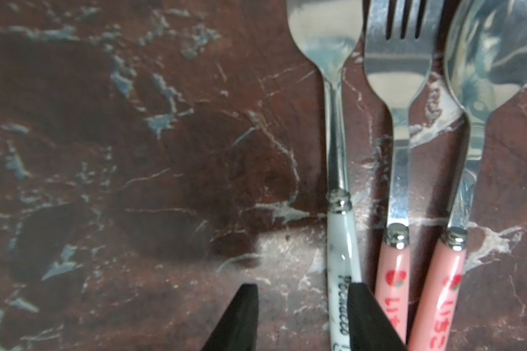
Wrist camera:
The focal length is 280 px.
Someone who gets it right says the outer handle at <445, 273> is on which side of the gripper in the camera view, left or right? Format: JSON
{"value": "right"}
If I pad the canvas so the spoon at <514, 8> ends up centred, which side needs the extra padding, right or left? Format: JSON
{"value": "right"}
